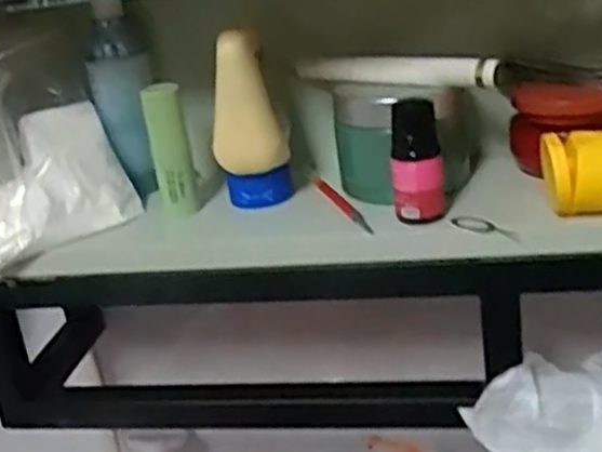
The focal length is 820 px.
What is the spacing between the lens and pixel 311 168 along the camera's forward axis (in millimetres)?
500

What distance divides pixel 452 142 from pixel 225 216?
5.11 inches

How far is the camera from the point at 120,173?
46.8 cm

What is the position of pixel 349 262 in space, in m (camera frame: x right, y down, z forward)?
(0.024, 0.018, 0.404)

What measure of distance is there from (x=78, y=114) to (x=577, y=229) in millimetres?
275

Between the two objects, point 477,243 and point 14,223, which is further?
point 14,223

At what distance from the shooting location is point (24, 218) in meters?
0.444

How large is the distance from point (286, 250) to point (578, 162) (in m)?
0.146

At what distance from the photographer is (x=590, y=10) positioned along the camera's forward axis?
45.0cm

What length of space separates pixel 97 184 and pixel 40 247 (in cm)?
4.7

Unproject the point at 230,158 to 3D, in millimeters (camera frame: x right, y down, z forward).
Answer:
(-38, -36, 440)

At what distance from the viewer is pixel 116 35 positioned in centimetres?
47.4

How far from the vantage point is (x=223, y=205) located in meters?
0.467

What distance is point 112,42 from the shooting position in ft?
1.553

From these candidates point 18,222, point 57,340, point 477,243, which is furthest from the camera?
point 57,340

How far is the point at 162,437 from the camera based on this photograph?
0.568 m

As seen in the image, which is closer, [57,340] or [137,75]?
[137,75]

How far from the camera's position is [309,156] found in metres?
0.500

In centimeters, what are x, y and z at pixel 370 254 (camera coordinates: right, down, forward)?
(3.4, 1.4, 40.1)

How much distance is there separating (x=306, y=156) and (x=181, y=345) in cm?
20.8

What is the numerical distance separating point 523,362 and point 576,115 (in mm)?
131

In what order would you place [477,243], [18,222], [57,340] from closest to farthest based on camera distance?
[477,243] → [18,222] → [57,340]
